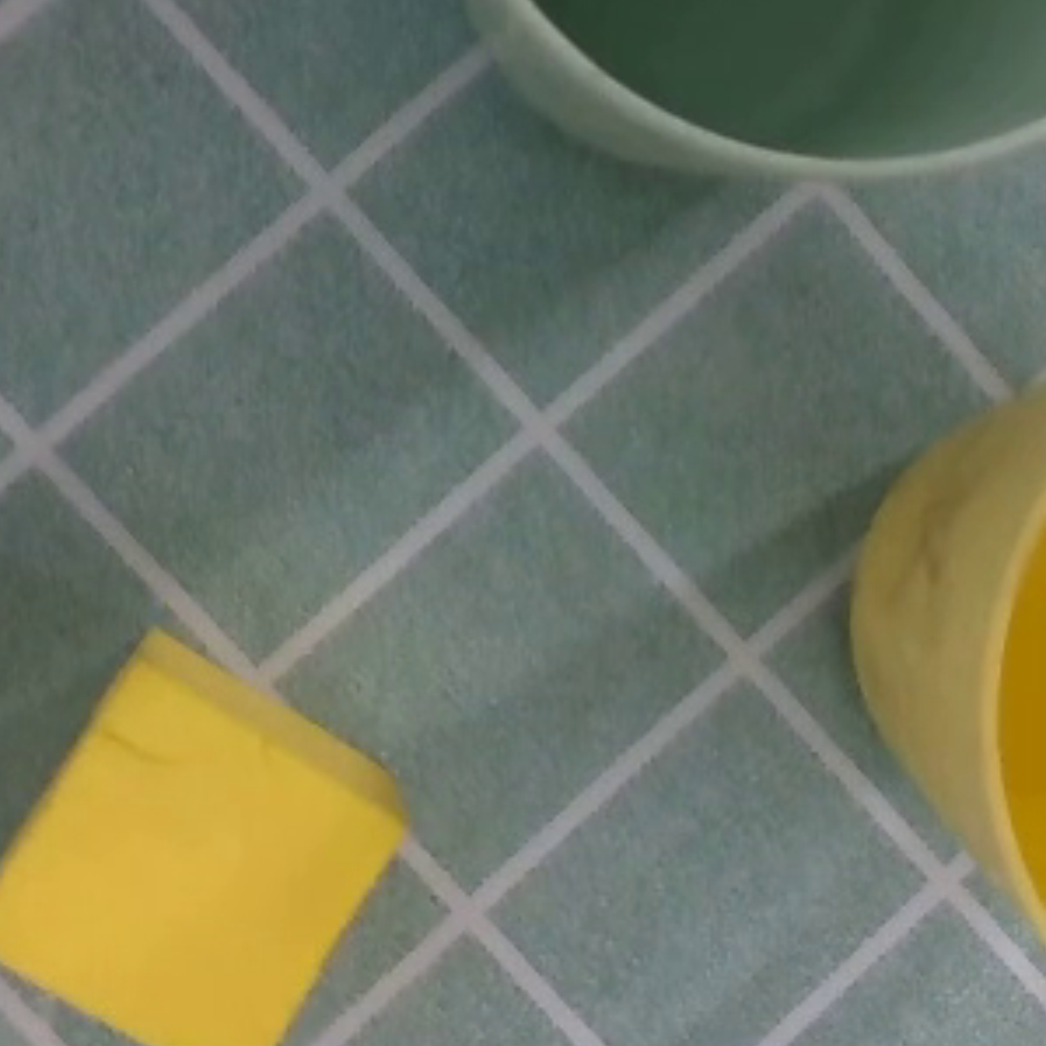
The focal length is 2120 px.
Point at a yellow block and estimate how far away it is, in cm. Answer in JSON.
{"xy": [180, 890], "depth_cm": 23.2}
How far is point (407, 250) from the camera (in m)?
0.274
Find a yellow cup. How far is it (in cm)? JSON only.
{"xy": [1033, 540], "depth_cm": 19.7}
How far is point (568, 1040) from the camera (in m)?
0.278
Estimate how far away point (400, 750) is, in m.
0.274
